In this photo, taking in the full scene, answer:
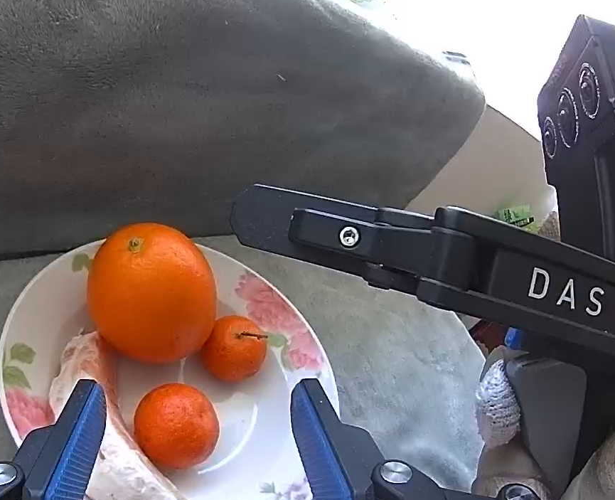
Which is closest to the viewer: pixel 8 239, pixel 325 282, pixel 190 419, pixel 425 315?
pixel 190 419

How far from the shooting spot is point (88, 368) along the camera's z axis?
164 mm

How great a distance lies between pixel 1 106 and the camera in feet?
0.458

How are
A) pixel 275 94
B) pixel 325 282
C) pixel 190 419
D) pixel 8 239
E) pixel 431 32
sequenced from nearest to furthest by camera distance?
pixel 190 419, pixel 8 239, pixel 275 94, pixel 325 282, pixel 431 32

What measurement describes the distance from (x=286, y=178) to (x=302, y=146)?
0.031m

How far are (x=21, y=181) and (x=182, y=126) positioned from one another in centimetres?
9.2

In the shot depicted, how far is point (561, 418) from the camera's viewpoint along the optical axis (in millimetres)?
117

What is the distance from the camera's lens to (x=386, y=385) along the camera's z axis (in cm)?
31.4

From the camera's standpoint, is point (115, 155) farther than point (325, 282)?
No

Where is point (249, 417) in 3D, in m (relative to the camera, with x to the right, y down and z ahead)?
(-0.029, 0.093, 0.229)

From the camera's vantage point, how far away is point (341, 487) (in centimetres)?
7.7

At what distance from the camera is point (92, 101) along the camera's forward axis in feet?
0.572

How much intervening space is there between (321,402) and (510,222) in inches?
28.93

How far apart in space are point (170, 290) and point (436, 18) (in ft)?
1.892

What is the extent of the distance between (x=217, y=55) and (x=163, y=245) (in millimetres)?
102

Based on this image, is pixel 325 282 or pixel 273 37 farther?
pixel 325 282

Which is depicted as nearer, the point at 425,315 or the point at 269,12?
the point at 269,12

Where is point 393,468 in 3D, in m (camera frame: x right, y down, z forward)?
(0.020, 0.043, 0.080)

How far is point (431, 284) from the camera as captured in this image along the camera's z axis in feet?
0.287

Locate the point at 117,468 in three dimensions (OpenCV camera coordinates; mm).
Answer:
(-67, 82, 136)

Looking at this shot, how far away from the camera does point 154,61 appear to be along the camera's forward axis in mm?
183

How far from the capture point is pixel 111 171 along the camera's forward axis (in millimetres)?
218

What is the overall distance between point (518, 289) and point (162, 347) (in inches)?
6.36
